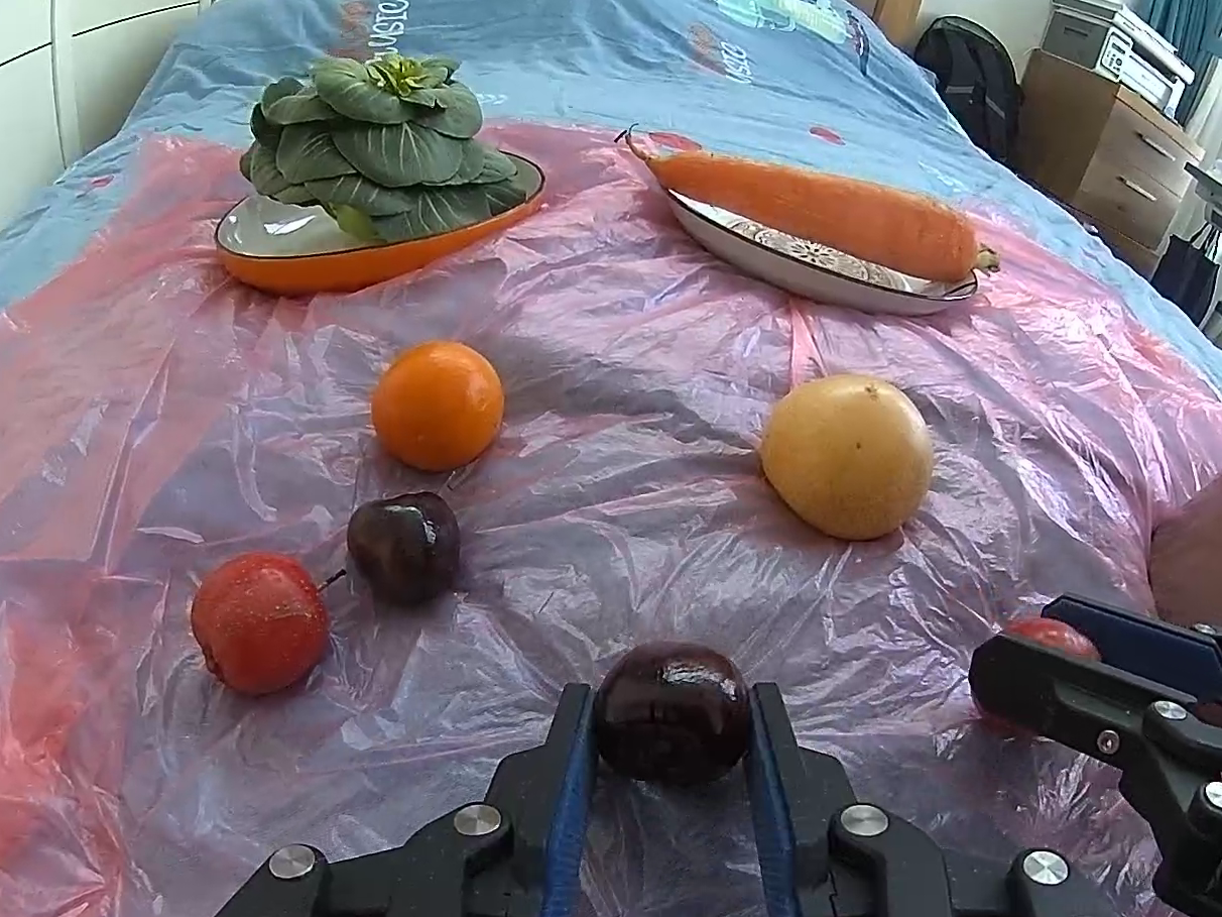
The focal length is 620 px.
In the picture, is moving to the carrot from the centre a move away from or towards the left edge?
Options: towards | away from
away from

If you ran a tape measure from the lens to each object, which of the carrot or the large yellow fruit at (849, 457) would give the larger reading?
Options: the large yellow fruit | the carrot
the carrot

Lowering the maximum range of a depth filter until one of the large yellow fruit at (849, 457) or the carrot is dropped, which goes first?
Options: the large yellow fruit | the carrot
the carrot

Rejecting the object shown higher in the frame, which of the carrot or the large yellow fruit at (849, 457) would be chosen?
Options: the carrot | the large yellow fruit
the large yellow fruit

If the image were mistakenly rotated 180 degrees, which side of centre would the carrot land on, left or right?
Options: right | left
left

